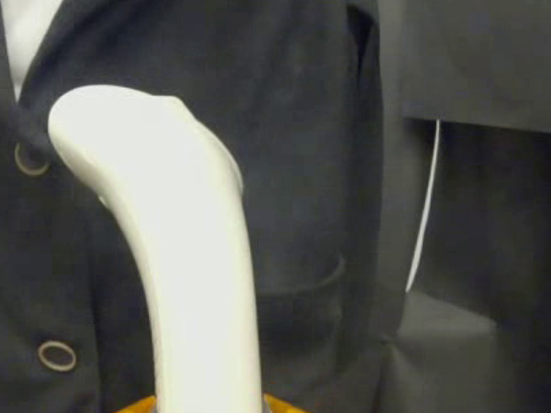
| pixel 219,21 camera distance (inches) | 8.6 |
| pixel 404,130 camera distance (inches) | 31.5 |
| pixel 547,126 camera distance (inches) | 20.3 |
| pixel 522,242 camera distance (inches) | 26.7 |
| pixel 300,177 camera distance (inches) | 9.5 |
| pixel 86,383 camera distance (inches) | 8.1 |
| pixel 112,37 z-depth (inches) | 7.7 |
